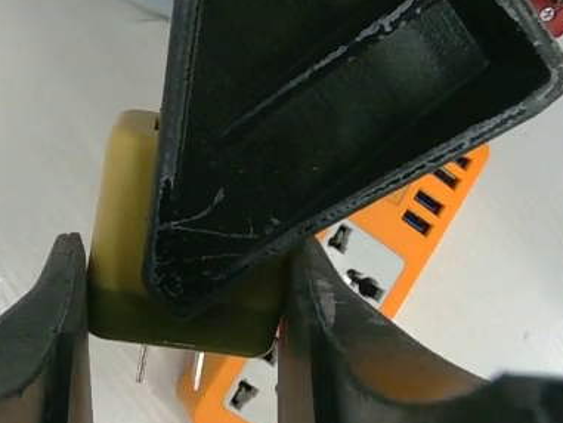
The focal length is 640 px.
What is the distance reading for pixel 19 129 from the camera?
0.775ft

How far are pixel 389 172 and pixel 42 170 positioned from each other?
0.560 ft

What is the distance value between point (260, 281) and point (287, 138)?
1.27 inches

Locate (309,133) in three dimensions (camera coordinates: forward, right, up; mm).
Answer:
(111, 5, 14)

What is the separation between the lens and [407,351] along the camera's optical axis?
83 mm

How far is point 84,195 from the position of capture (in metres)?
0.246

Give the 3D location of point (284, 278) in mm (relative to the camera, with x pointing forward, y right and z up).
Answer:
(130, 0, -13)

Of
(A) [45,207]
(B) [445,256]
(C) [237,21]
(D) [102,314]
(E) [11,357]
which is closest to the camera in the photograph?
(E) [11,357]

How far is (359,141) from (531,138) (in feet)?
0.724

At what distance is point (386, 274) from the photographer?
25.4 centimetres

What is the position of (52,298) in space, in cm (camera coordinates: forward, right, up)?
(10.2, -3.7, -1.4)

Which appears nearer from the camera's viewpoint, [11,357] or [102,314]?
[11,357]

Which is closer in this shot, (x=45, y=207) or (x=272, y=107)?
(x=272, y=107)

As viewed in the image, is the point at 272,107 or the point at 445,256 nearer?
the point at 272,107

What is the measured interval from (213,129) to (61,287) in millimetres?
37

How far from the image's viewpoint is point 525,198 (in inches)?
12.16

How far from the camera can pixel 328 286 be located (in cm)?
11.5

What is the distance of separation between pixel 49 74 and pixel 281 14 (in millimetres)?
165

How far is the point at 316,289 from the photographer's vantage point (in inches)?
4.50

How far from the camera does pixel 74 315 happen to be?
105 mm

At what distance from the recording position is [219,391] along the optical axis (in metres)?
0.236

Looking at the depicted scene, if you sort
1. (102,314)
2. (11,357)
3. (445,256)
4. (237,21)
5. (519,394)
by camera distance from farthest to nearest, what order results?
(445,256) > (102,314) > (237,21) > (11,357) > (519,394)
